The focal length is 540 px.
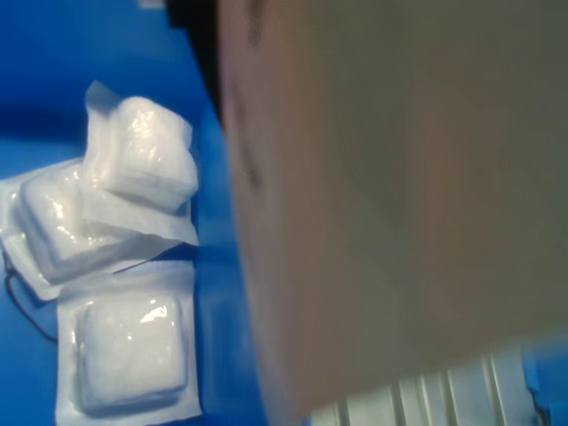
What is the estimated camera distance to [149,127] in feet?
0.949

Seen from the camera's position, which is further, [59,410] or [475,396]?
[475,396]

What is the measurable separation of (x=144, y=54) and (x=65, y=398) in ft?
0.581

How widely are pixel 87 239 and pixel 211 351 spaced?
0.085 meters

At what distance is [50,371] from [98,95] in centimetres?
14.7

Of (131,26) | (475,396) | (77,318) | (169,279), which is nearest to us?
(131,26)

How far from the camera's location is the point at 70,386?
10.65 inches

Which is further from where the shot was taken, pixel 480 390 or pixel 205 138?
pixel 480 390

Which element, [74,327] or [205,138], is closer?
[74,327]

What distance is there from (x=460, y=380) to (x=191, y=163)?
0.236 meters

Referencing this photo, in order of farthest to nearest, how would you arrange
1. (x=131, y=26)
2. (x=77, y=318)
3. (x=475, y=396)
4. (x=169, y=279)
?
(x=475, y=396)
(x=169, y=279)
(x=77, y=318)
(x=131, y=26)

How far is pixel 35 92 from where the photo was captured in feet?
0.989

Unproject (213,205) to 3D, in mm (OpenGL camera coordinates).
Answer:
(-39, 1, -296)

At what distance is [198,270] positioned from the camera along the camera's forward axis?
31.5 centimetres

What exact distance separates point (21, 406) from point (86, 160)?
12.5 centimetres

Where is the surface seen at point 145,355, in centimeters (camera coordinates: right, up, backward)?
(-6.7, -7.2, -26.5)

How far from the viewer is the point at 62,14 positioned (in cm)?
24.9

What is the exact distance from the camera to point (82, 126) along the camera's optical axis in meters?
0.327

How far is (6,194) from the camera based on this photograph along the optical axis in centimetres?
29.1

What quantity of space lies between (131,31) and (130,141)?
0.180 feet

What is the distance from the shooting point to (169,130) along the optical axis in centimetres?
29.6

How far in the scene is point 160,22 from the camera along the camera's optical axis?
261mm

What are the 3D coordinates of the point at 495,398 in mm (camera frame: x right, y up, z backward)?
(148, -133, -382)
